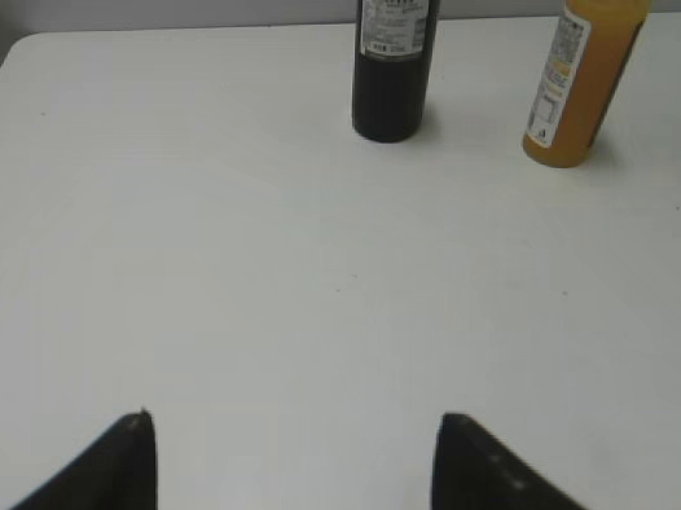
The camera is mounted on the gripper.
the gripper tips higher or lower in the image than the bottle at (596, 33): lower
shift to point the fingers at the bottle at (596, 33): 0.185 m to the right and 0.084 m up
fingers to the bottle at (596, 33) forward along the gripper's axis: 0.316 m
